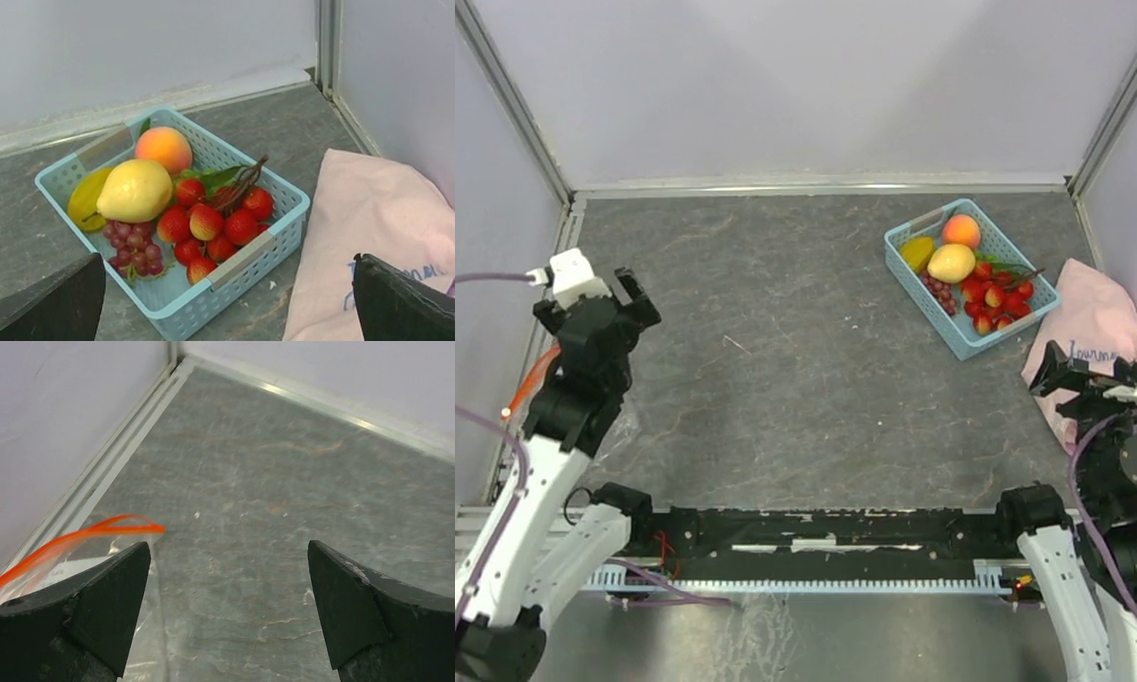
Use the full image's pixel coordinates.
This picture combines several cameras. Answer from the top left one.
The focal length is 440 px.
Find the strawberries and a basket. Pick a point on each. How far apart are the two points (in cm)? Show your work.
Strawberries: pixel (210, 224), depth: about 47.1 cm
Basket: pixel (268, 248), depth: about 46.6 cm
Gap across the image: about 6.6 cm
Depth gap = 47.1 - 46.6 = 0.5 cm
Distance = sqrt(gap across the image^2 + depth gap^2) = sqrt(6.6^2 + 0.5^2) = 6.6 cm
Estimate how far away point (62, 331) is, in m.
0.113
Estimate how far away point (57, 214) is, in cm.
62.5
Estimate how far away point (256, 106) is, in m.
0.742
